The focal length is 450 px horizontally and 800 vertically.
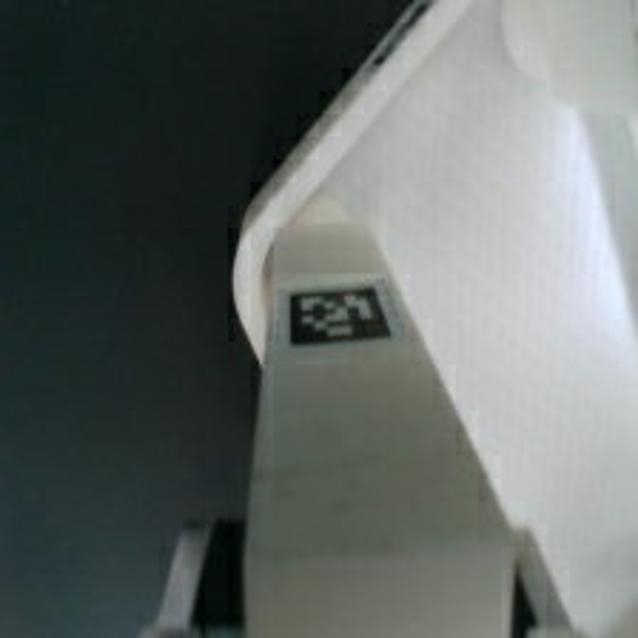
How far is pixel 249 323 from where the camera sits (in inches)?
6.15

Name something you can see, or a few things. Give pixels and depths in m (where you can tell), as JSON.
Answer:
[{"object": "panel", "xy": [485, 175], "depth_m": 0.182}, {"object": "small black-and-white square tag", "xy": [337, 317]}]

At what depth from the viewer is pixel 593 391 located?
20.3 centimetres

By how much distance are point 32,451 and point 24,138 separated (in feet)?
0.234

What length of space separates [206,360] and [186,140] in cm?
5.0

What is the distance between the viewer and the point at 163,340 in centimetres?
18.2

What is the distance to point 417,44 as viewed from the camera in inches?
5.71

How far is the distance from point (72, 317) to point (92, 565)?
0.208 feet

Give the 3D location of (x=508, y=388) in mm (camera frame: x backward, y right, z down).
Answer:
(-199, 81, 19)

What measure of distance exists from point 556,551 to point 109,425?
0.204 metres

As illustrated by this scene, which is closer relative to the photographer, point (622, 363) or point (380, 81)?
point (380, 81)

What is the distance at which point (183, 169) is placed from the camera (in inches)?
6.73

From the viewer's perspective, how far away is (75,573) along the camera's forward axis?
0.642ft

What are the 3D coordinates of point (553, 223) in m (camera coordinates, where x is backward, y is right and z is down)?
(-0.188, 0.096, -0.021)

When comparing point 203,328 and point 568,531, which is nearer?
point 203,328

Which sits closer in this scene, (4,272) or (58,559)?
(4,272)

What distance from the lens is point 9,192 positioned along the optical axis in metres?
0.167

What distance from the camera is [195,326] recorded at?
0.182 m
